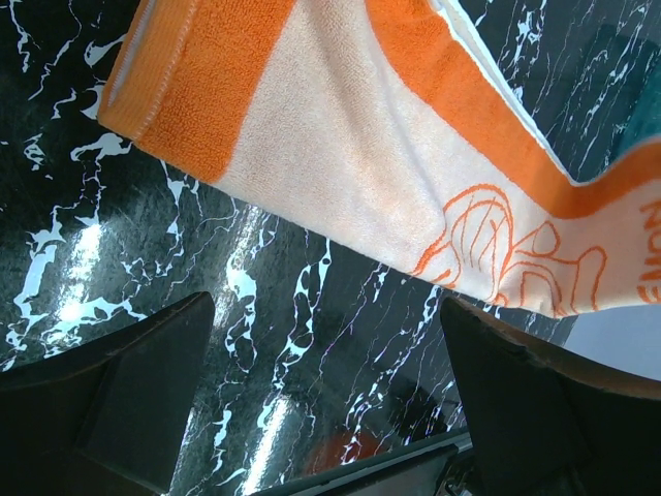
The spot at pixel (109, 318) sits 0.195 m from the camera.
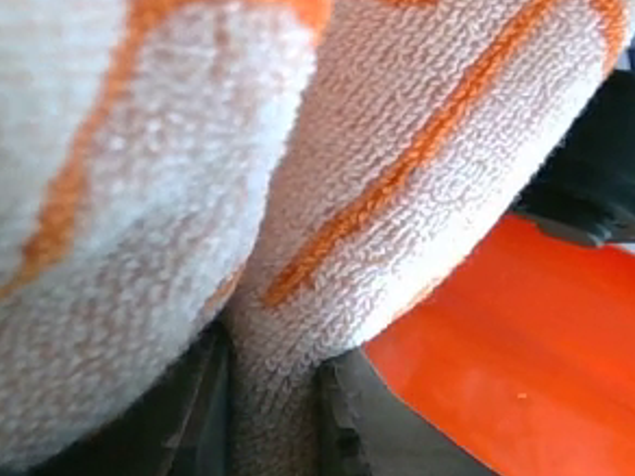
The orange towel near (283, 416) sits 0.124 m from the camera.
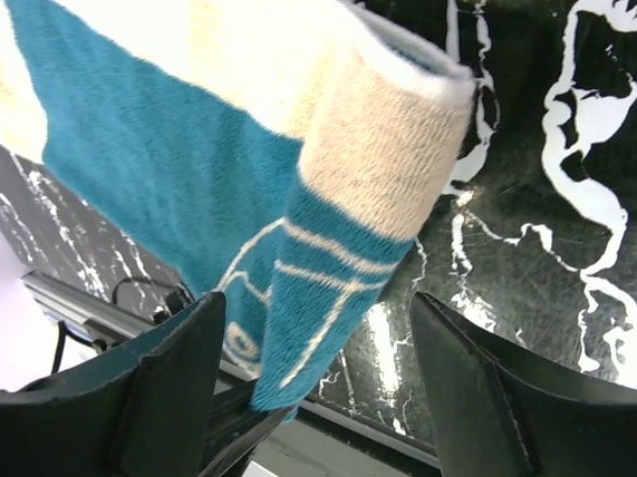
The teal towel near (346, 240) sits 0.149 m from the camera.
